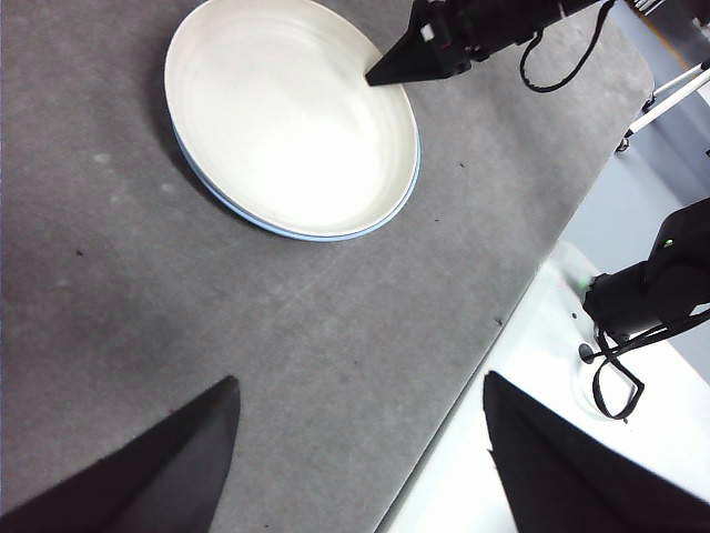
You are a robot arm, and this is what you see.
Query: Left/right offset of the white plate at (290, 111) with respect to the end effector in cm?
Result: Estimate: 6.2 cm left.
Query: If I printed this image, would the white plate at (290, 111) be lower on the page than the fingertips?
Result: No.
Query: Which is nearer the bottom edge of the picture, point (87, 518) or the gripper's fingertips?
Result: Point (87, 518) is closer to the bottom edge than the gripper's fingertips.
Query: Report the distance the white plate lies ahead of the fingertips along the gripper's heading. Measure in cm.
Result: Approx. 33.4 cm.
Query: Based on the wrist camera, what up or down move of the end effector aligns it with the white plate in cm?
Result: Around 4.5 cm up, I think.
